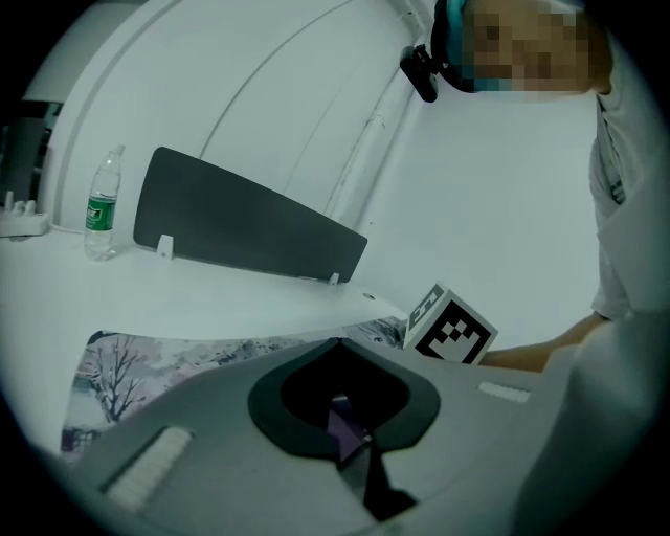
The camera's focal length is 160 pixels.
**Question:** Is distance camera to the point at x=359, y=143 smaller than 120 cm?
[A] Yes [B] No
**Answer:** A

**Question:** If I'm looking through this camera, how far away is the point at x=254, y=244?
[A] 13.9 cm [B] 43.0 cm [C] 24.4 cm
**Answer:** B

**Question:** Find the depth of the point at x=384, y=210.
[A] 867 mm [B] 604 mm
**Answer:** A

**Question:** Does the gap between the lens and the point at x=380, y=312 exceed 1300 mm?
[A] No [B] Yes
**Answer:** A

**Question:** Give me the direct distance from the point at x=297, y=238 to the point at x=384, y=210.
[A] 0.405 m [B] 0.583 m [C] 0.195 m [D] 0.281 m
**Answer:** B

